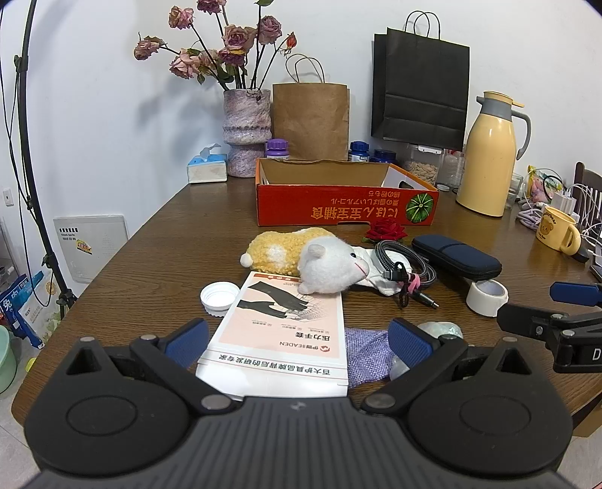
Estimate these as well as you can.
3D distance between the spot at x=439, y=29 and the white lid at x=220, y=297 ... 0.962 metres
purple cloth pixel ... x=367, y=351
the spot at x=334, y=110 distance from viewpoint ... 0.687 metres
